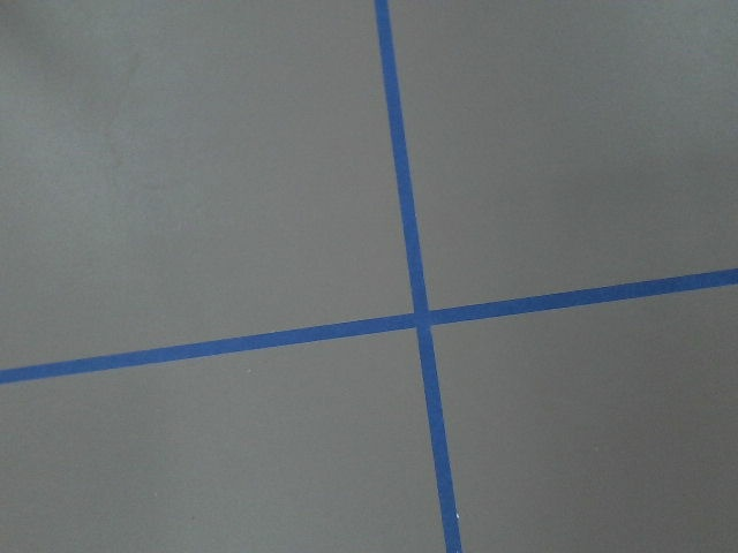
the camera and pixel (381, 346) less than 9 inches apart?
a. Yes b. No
b
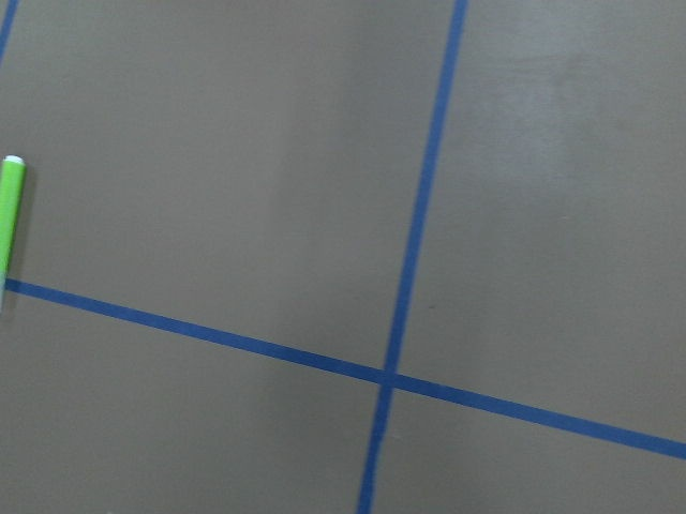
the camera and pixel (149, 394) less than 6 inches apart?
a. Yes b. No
b
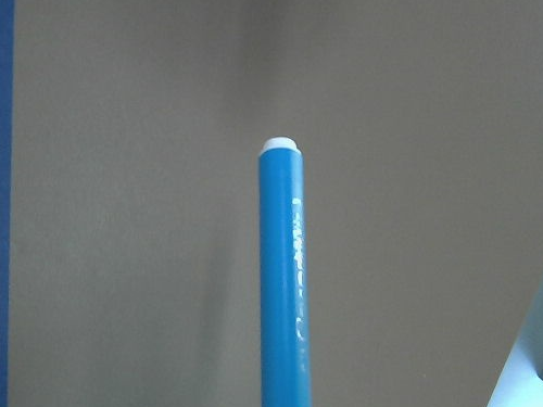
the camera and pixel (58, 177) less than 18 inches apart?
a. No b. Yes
b
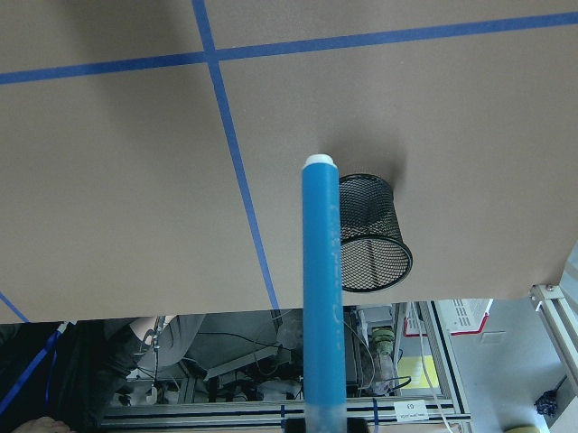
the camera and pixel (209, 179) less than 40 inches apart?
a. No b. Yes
b
